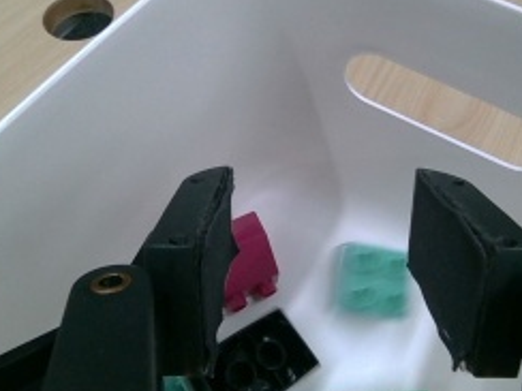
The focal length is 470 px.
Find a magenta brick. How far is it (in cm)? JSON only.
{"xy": [251, 259], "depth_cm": 21.8}
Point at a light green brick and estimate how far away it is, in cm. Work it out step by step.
Location: (373, 278)
Edges: (334, 282), (407, 282)
Span in the image = 407 - 334 = 73 px
Physical span ~ 3.7 cm
Distance = focal length * physical span / span in the image = 470 * 3.7 / 73 = 23.8 cm
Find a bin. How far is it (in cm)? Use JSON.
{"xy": [152, 88], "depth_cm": 14.9}
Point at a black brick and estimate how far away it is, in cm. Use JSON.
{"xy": [259, 366], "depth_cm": 19.4}
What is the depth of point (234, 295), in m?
0.219
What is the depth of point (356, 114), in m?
0.196
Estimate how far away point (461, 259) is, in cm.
8.1
